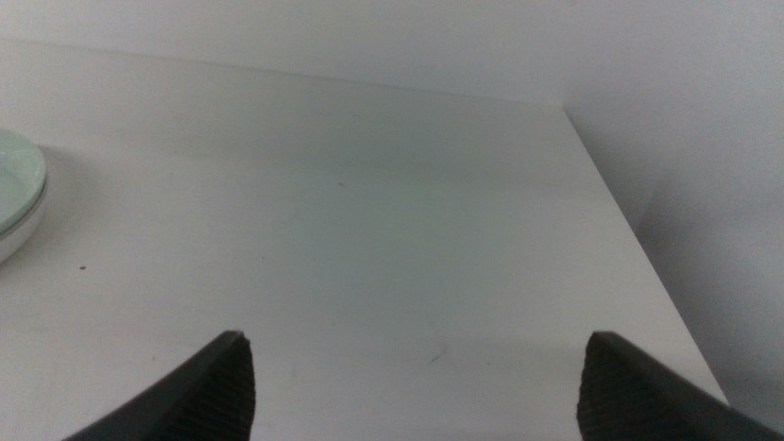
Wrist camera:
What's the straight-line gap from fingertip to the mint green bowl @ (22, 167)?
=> 388 mm.
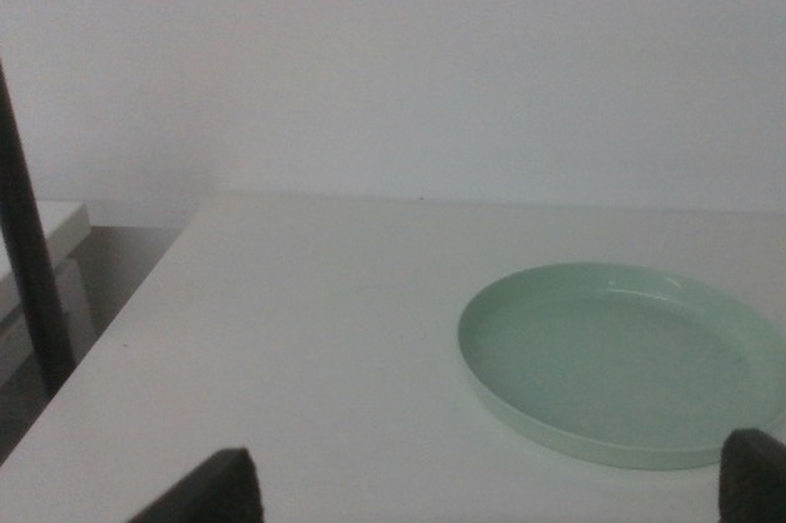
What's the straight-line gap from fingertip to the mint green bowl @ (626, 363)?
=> 318 mm.
